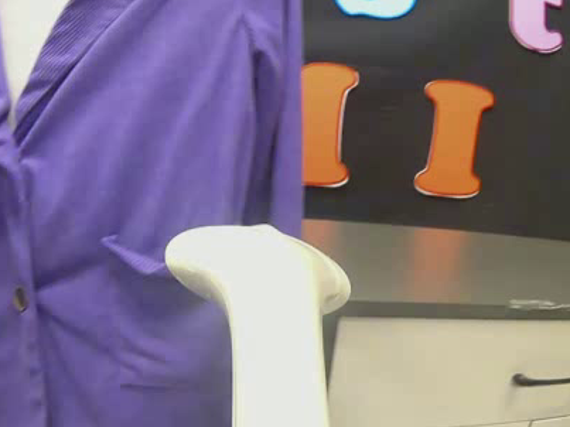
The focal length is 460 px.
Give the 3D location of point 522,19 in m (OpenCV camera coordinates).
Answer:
(0.581, -0.600, 0.970)

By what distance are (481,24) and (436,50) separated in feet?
0.512

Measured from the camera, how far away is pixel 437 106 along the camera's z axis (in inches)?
40.13

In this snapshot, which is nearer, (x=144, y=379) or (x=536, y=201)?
(x=144, y=379)

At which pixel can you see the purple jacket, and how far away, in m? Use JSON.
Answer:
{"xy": [95, 197], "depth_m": 0.357}

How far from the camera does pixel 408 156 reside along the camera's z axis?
3.403 ft

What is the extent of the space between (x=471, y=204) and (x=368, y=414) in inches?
30.81

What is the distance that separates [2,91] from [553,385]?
2.176ft

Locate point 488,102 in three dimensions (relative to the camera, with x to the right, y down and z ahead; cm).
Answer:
(47.8, -32.6, 101.6)

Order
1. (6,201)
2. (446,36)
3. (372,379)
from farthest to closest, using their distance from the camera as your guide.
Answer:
(446,36) > (372,379) > (6,201)

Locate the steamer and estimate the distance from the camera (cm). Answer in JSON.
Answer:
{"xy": [272, 409], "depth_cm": 11.7}

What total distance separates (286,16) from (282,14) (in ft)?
0.037

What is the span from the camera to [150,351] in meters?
0.363

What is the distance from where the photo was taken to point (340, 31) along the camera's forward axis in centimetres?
97.7

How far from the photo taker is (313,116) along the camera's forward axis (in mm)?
1012

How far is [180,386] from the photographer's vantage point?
36.8 cm

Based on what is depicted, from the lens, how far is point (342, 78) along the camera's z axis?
99.4cm

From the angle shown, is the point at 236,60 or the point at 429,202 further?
the point at 429,202

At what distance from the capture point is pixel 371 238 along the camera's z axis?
0.613 m
